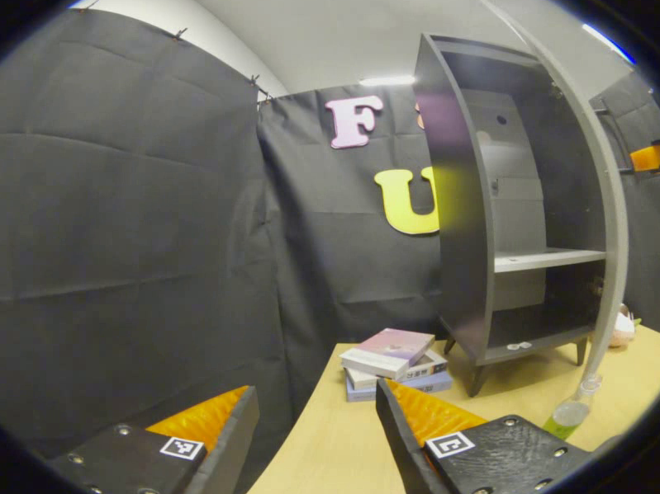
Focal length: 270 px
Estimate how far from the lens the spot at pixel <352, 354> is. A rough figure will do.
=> Depth: 26 inches.
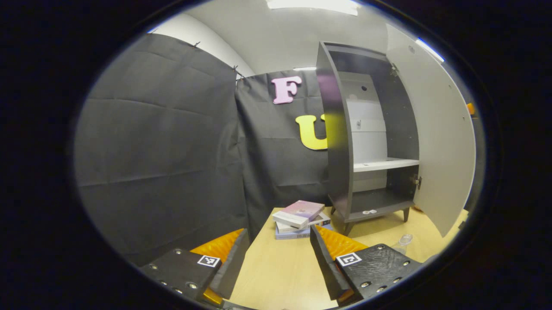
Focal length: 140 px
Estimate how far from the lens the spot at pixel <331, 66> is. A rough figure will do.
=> Depth: 16 inches.
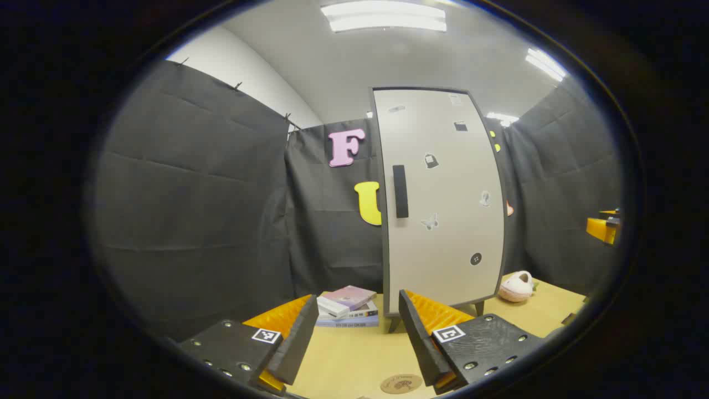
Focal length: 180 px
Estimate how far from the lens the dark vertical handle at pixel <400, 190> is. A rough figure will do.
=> Depth: 19 inches.
